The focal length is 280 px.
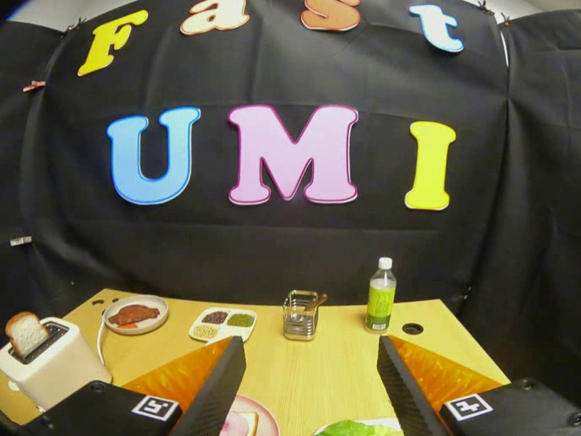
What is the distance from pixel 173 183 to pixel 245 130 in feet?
0.93

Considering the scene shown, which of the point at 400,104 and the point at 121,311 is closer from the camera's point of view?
the point at 121,311

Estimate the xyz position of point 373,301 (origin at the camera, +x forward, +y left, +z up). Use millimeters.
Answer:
(599, -193, -224)

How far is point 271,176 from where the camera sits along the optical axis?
785mm

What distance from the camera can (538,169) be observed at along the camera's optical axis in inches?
25.76

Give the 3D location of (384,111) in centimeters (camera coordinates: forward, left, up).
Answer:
(75.4, -27.7, 37.8)

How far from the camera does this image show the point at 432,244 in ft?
2.75

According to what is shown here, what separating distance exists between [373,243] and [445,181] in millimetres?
342

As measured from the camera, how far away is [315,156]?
0.77m

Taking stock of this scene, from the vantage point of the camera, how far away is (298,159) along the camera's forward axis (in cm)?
77.2

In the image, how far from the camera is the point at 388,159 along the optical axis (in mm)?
779

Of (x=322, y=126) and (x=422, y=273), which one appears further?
(x=422, y=273)

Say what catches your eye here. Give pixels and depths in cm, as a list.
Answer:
- table [310, 388]: 43.2 cm

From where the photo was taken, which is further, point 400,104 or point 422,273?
point 422,273

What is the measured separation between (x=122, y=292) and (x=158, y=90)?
810 mm

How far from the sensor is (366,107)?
752 millimetres

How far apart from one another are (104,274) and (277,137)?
0.86 metres

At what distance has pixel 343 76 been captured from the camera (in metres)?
0.74
